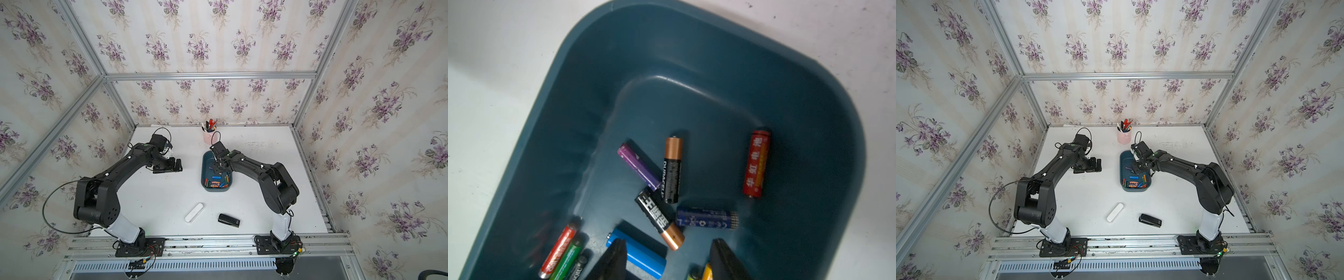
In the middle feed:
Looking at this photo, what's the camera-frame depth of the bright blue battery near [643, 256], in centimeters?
Its depth is about 14 cm.
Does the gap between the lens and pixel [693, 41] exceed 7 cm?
yes
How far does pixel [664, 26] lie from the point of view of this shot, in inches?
Estimated at 4 in.
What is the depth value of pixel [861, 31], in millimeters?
Estimated at 163 mm.
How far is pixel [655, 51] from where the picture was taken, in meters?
0.13 m or so.
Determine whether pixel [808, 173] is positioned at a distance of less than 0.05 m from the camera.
no
